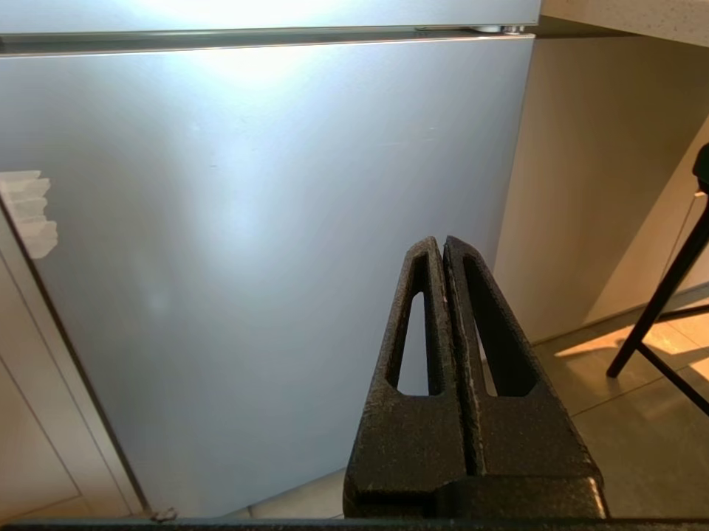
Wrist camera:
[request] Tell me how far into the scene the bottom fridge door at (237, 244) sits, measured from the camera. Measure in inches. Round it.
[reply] The bottom fridge door at (237, 244) sits 24 inches from the camera.
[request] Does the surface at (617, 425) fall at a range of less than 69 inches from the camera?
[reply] Yes.
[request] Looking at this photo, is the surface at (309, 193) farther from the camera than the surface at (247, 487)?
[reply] No.
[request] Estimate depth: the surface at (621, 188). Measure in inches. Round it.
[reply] The z-distance from the camera to the surface at (621, 188) is 38 inches.
